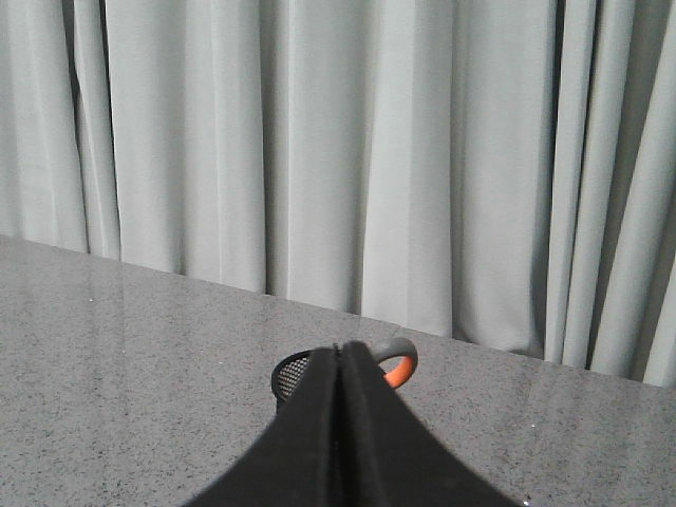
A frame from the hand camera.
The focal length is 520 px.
**Question:** Camera distance of point (10, 20)?
**Answer:** roughly 808 millimeters

**Question:** please estimate depth for point (650, 168)
**Answer:** roughly 562 millimeters

**Question:** Determine whether point (110, 63) or point (203, 367) is closer to the camera.
**Answer:** point (203, 367)

**Question:** Which is closer to the camera if you compare point (407, 190) and point (63, 203)?
**Answer:** point (407, 190)

**Question:** What's the z-distance of point (625, 18) from the camera?
**Answer:** roughly 534 millimeters

**Question:** how far is it point (625, 18) to point (203, 367)
**Answer:** roughly 576 millimeters

**Question:** Point (407, 190) is how far from point (63, 203)?
**Answer:** roughly 581 millimeters

